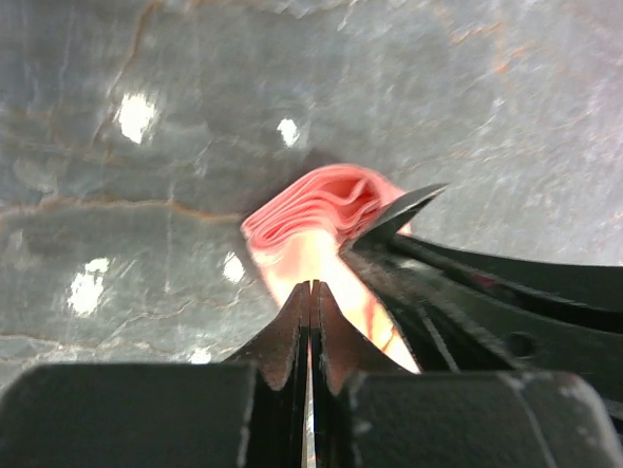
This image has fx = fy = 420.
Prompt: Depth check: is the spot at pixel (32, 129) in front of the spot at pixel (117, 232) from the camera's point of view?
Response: Yes

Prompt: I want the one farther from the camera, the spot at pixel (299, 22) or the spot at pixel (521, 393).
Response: The spot at pixel (299, 22)

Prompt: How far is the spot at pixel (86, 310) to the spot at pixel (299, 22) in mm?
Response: Approx. 123 mm

